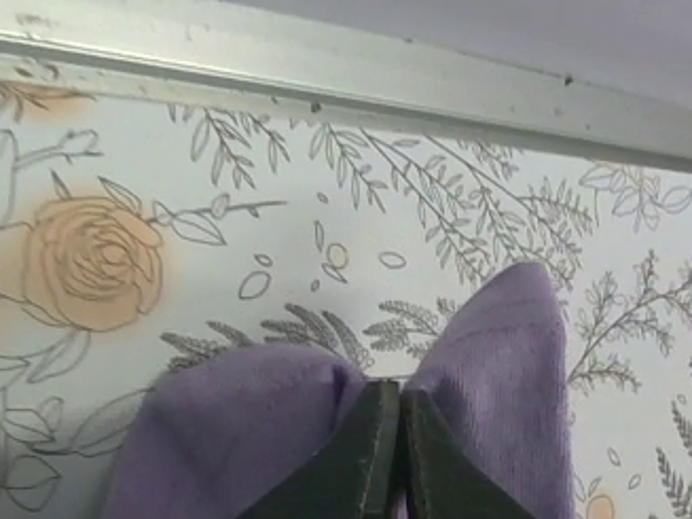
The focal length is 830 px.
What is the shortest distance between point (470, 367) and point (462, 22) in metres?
0.127

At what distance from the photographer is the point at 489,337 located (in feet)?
0.483

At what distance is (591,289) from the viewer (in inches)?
9.81

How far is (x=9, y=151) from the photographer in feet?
0.513

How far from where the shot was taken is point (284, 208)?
0.189 meters

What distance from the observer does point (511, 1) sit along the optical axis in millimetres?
226

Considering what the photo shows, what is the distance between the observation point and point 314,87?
220mm

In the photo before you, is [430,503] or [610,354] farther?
[610,354]

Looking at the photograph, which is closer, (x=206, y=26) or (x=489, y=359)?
(x=489, y=359)

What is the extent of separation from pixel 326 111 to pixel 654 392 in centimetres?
13.8

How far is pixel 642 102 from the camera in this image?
0.310m

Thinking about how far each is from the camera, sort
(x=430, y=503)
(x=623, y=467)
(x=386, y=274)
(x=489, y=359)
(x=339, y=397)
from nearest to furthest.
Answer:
(x=430, y=503), (x=489, y=359), (x=339, y=397), (x=386, y=274), (x=623, y=467)

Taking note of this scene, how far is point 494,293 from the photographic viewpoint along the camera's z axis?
6.05 inches

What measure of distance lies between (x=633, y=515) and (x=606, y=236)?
0.087 m

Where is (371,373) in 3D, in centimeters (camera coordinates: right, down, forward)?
(0.6, 2.7, 19.5)

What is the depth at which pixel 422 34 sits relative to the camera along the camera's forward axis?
0.241m

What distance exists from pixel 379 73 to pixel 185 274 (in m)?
0.094

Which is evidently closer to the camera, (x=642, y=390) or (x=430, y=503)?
(x=430, y=503)

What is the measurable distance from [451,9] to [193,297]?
0.367 feet

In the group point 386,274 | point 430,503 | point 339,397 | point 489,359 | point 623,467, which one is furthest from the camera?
point 623,467

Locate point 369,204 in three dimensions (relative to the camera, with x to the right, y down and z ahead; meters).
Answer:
(0.006, -0.013, 0.204)

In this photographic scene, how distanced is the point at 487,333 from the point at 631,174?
0.148m

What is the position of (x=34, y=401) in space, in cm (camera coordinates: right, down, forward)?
(-5.5, 2.5, 15.1)
